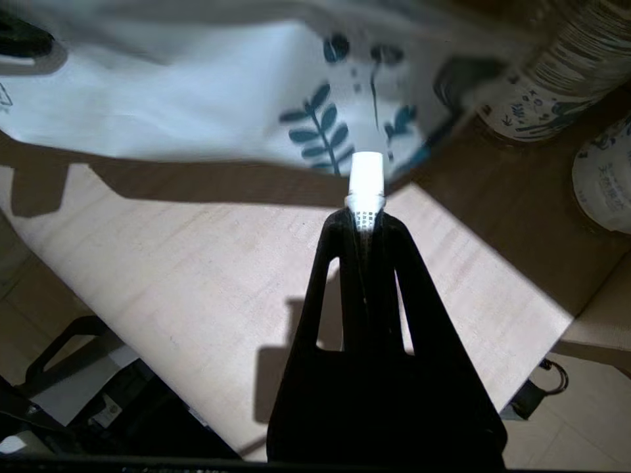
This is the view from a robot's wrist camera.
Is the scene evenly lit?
No, the middle is brightly lit while the edges are dim and there are strong shadows.
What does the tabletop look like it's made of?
Light-coloured wood
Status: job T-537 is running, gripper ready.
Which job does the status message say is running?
The status message says job T-537 is running.
I want the one farther from the camera, the point near (x=365, y=177) or pixel (x=172, y=175).
pixel (x=172, y=175)
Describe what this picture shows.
A black gripper with a small white piece at its tip reaches over a pale wooden table towards a white package printed with blue leaves, with bottles or jars at the upper right.
